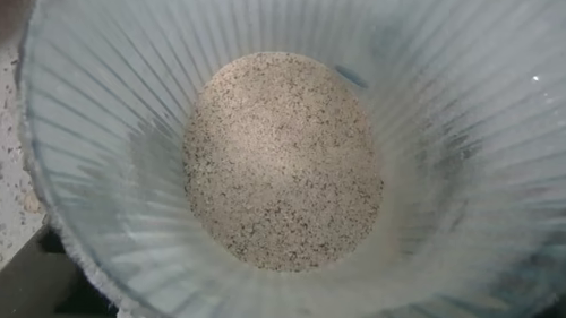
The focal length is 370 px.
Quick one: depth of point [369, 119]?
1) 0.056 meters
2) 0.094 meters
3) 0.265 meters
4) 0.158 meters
4)
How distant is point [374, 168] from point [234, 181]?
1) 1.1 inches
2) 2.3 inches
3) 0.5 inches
2)
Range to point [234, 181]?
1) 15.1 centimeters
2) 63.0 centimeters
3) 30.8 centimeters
1)
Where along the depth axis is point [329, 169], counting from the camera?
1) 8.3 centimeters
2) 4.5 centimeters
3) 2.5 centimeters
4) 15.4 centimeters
4)
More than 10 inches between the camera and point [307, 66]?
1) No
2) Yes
1)
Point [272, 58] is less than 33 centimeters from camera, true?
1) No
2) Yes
2)
